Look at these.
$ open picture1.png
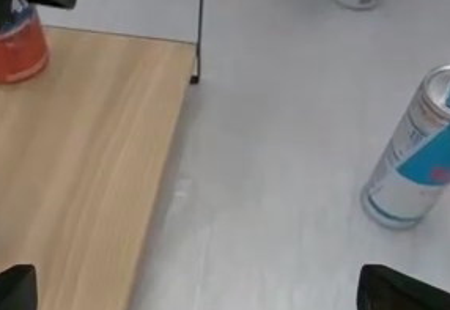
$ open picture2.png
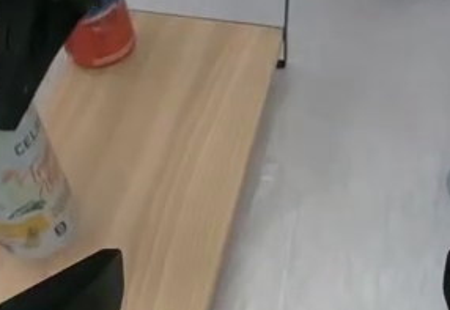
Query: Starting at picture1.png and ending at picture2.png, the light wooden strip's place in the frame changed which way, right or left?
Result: right
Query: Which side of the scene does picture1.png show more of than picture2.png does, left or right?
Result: right
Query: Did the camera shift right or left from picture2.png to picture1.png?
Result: right
